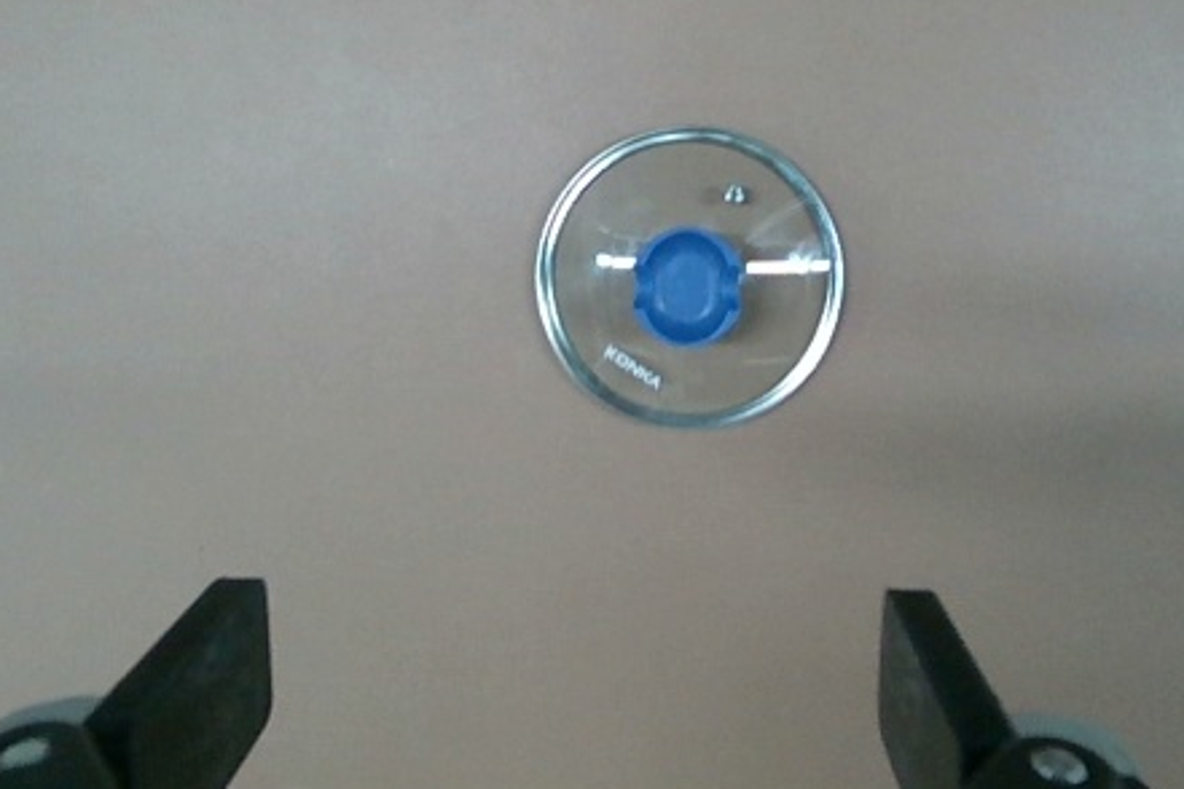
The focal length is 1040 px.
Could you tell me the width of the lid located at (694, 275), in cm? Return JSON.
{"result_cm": 17.3}

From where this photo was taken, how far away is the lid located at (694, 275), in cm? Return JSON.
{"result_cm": 53.8}

